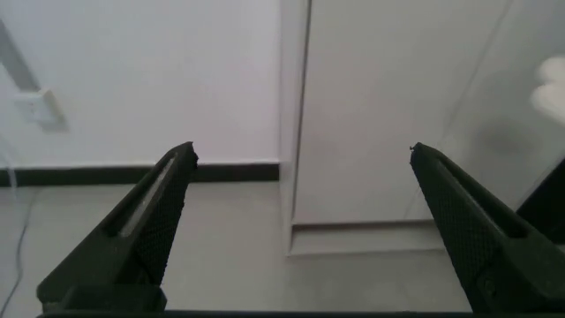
| point (122, 109) depth (from camera) | 64 cm |
| point (526, 124) depth from viewpoint | 43 cm |
| closer to viewer point (41, 225) vs point (296, 100) | point (296, 100) |
